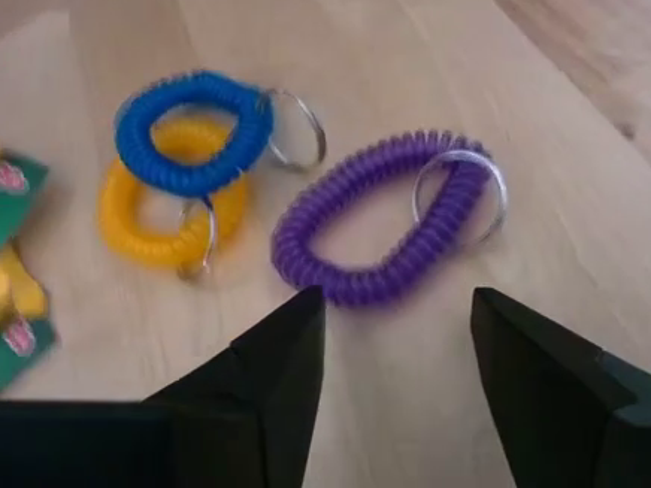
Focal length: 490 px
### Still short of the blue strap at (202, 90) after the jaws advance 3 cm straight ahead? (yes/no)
Yes

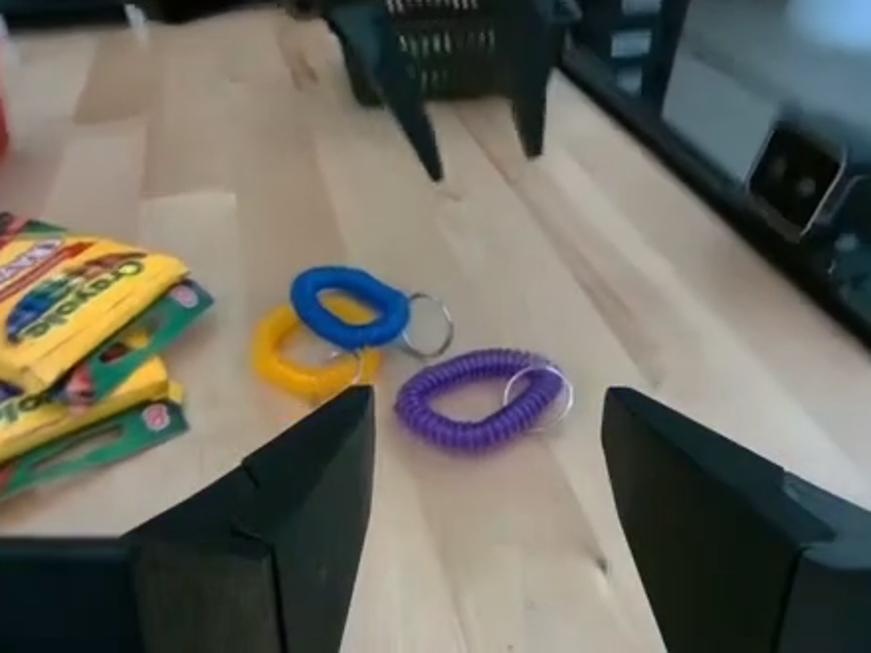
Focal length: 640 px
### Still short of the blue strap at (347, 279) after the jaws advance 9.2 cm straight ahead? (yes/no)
Yes

